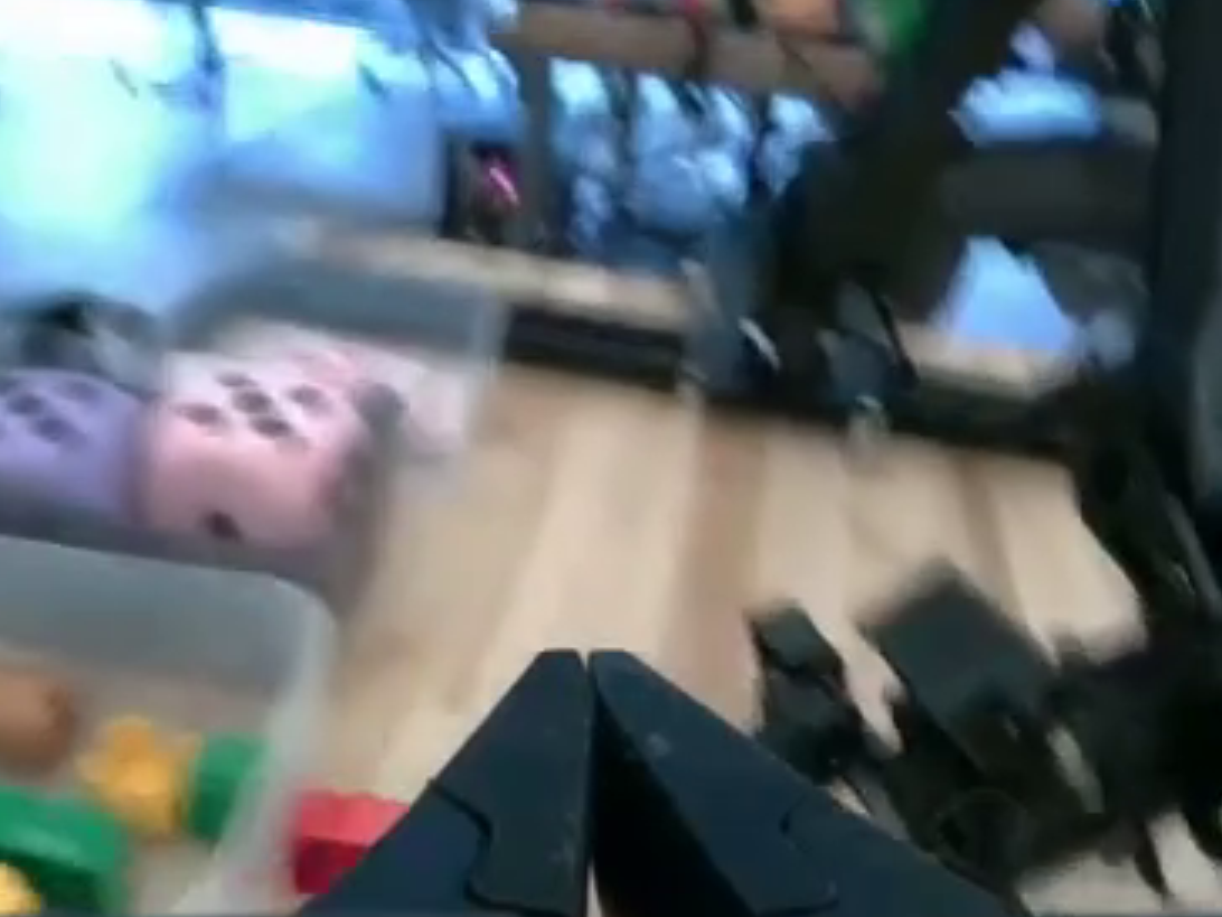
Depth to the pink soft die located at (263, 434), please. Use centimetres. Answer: 45.4
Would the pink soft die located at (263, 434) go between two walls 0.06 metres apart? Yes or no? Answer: no
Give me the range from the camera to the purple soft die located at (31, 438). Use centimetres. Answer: 43.6
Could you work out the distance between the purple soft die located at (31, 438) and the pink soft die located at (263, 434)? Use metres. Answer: 0.091
